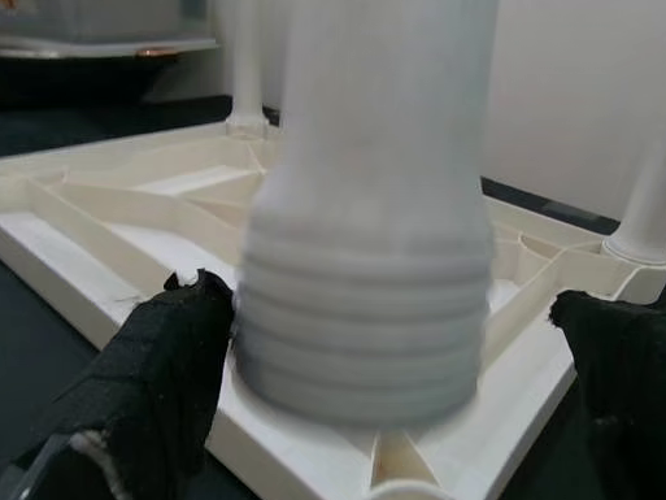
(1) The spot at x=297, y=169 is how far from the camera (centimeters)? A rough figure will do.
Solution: 9 centimeters.
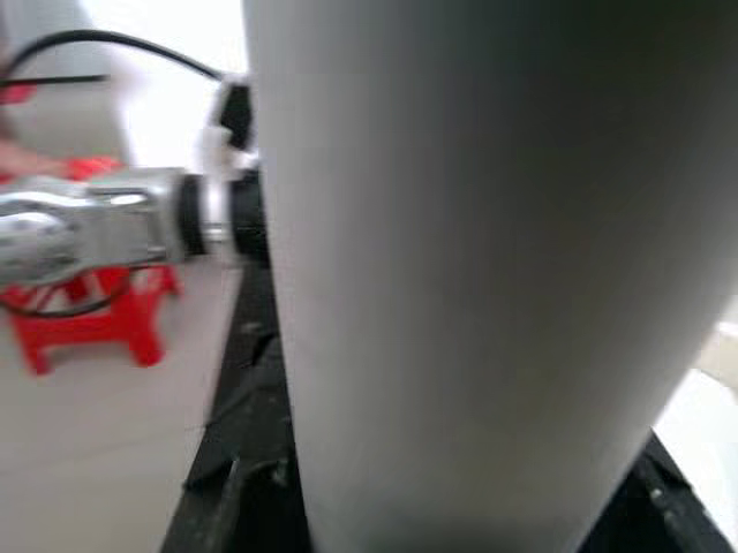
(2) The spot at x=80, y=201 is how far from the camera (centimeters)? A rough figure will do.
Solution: 25 centimeters.
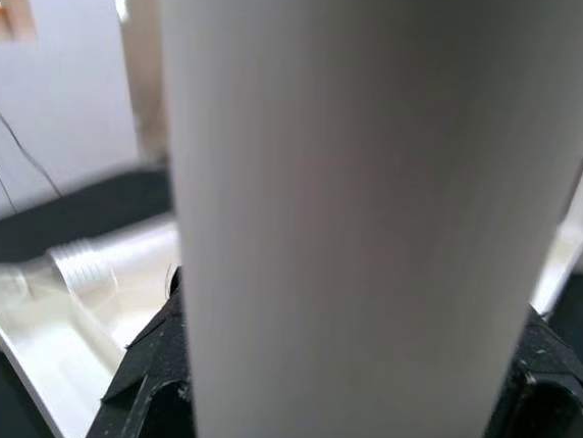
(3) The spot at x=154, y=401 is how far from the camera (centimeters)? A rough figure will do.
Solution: 6 centimeters.
